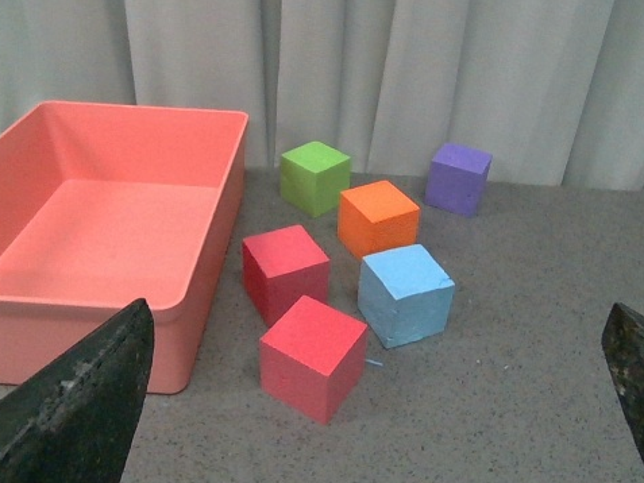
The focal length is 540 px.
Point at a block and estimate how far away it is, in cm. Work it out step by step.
Pixel: (312, 351)
Endpoints: (285, 401), (338, 310)
Size in pixels = √((338 − 285)² + (401 − 310)²) = 105 px
Physical size ≈ 7.9 cm
Distance = focal length × physical size / size in pixels = 540 × 7.9 / 105 = 40.6 cm
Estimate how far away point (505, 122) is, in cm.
69.0
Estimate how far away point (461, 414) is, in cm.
41.7
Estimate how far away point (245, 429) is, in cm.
39.4
